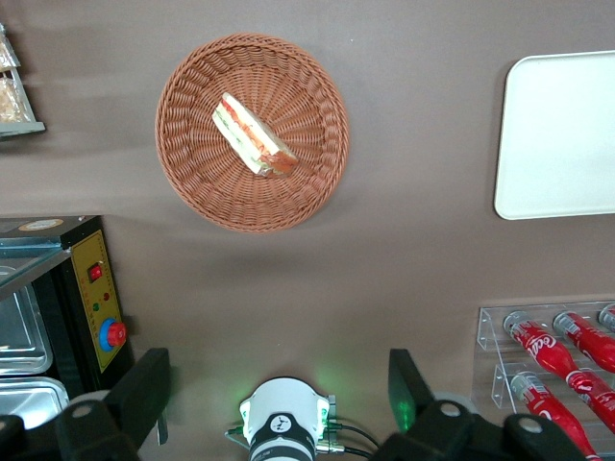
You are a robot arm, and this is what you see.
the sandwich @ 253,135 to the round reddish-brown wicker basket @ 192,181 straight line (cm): 16
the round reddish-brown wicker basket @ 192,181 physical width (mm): 290
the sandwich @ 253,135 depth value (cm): 52
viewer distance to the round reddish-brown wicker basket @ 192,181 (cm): 61
